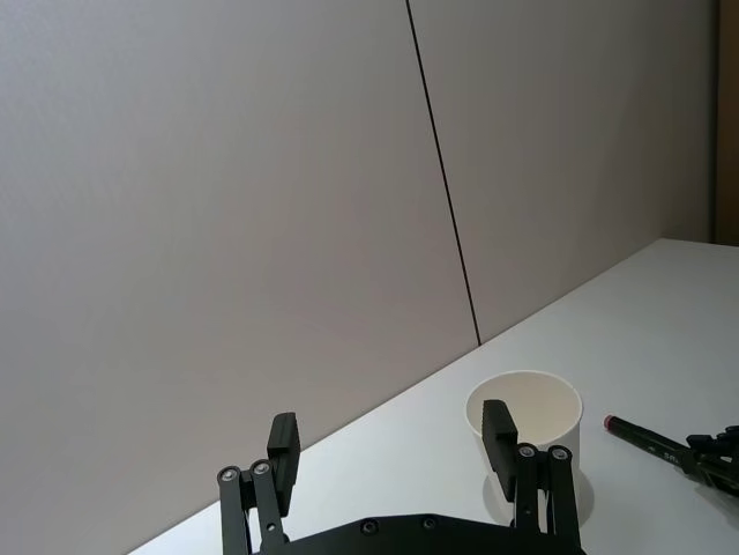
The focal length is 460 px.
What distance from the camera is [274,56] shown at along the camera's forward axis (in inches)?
17.53

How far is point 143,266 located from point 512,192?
46.4 centimetres

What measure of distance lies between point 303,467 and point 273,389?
0.094 m

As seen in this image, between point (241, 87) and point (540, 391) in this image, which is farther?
point (241, 87)

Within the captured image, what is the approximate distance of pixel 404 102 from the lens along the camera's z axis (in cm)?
52.1

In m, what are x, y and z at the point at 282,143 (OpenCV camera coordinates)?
(-0.091, -0.130, 0.466)

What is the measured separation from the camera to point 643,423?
0.442 m

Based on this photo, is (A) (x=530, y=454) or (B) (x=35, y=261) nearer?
(A) (x=530, y=454)

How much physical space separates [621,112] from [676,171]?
0.186 meters

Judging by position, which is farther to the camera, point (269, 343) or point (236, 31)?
point (269, 343)

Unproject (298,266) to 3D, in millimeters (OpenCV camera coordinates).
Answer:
(-80, -5, 499)

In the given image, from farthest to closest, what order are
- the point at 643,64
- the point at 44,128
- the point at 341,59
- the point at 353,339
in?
the point at 643,64
the point at 353,339
the point at 341,59
the point at 44,128

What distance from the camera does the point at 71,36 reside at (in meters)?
0.367

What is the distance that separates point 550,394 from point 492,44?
42.8cm

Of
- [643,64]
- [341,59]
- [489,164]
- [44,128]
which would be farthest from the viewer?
[643,64]

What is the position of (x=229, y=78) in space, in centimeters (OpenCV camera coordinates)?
(-13.5, -18.3, 43.0)

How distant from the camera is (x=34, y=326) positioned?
15.40 inches

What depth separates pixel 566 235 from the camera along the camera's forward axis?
0.690 m

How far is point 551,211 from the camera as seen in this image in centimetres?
66.4

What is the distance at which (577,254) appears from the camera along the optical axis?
711mm

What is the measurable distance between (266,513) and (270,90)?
1.325 feet

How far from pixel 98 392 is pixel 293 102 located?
0.339 meters

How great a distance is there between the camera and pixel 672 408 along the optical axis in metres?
0.451
